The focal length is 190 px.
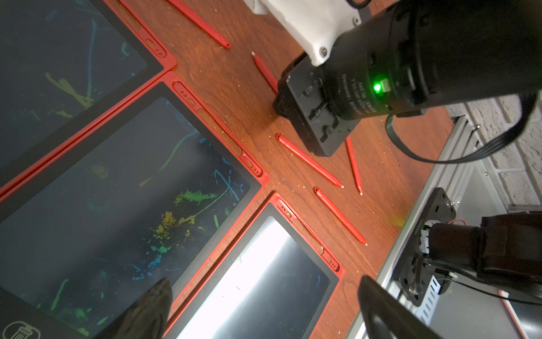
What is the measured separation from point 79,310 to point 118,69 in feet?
0.607

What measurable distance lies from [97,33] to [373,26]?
0.215m

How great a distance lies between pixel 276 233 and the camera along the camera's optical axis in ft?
0.703

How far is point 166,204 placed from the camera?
17.3 centimetres

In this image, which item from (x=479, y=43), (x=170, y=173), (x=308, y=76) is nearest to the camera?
(x=479, y=43)

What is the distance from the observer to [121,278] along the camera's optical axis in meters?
0.155

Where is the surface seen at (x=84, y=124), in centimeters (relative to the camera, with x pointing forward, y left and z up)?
(15.4, 14.8, 3.8)

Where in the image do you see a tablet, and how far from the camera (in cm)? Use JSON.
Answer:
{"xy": [117, 190], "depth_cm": 15.9}

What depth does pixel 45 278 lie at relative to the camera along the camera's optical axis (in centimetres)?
13.8

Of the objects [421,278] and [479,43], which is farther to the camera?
[421,278]

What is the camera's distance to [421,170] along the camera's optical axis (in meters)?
0.345

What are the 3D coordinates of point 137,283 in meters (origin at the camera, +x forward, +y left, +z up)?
(0.159, 0.109, -0.085)

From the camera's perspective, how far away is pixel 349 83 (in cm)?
12.2

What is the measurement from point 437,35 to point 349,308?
0.279 meters

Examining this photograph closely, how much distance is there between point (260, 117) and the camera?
0.717 ft

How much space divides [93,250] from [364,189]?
12.27 inches

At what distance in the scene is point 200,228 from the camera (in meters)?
0.182

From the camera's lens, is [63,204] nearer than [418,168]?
Yes
